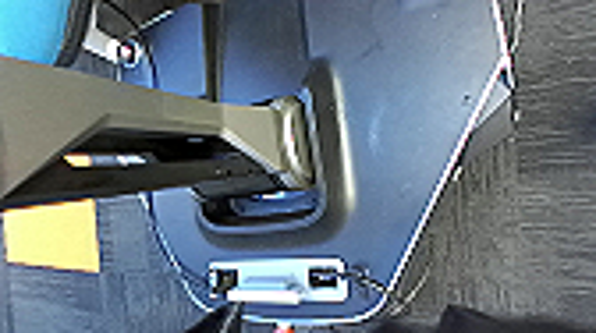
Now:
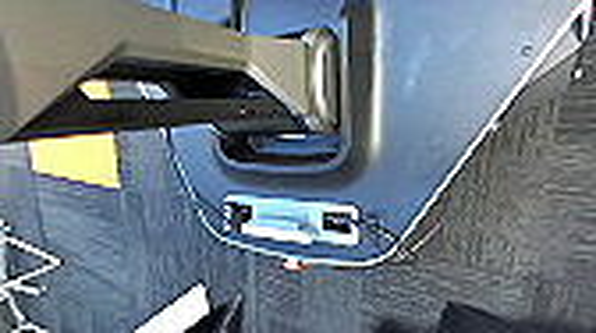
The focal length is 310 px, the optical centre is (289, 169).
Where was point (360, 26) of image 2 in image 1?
[323, 92]
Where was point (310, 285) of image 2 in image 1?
out of view
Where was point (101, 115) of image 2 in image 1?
[82, 181]
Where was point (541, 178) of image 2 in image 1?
[514, 217]
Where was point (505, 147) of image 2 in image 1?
[475, 190]
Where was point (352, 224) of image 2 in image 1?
[339, 278]
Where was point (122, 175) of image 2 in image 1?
[102, 256]
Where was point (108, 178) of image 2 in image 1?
[87, 262]
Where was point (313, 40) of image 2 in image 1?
[281, 106]
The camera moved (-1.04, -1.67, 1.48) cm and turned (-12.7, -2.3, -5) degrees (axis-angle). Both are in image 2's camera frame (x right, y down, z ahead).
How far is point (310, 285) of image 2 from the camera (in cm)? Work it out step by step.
Same point in image 1: out of view, so can't triangulate
Depth by eye ≈ 82.4 cm
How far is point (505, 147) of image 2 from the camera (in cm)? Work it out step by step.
Same point in image 1: (475, 190)
Lens distortion: small
Without the rotation = (475, 190) rotated by (12.7, 2.3, 5) degrees = (494, 138)
Parallax in x = 494 - 505 = -11 px
Pixels from centre = 494 - 289 = 205 px
Depth = (focal length * move right - pixels from centre * move ahead) / parallax = (310 * (-1.04) - 205 * 1.48) / (-11) = (-322.4 - 303.4) / (-11) = -625.8 / (-11) = 56.9 cm
